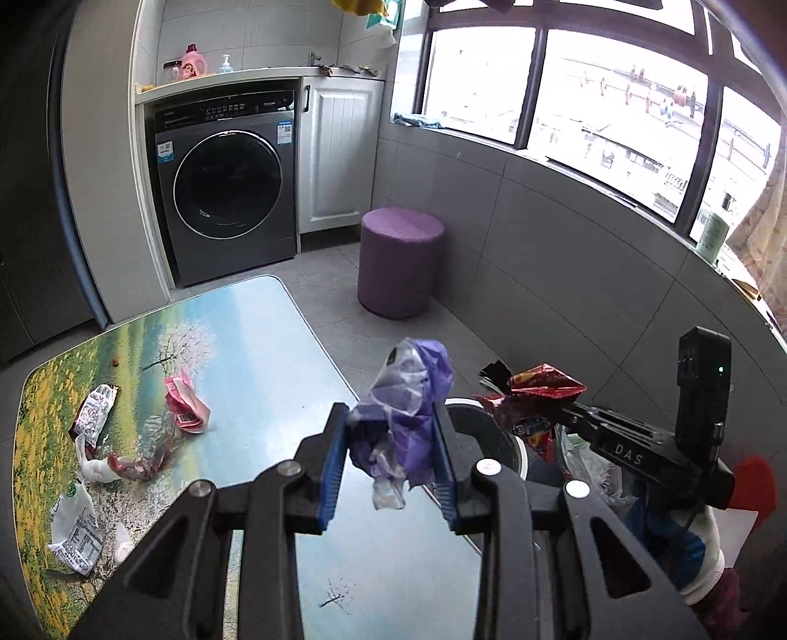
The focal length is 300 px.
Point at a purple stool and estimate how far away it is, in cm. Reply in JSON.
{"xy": [400, 240], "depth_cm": 94.7}
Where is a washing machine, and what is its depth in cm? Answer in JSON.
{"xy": [225, 156], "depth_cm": 92.2}
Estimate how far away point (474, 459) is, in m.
0.082
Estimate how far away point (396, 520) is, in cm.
23.8
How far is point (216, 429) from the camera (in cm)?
28.0
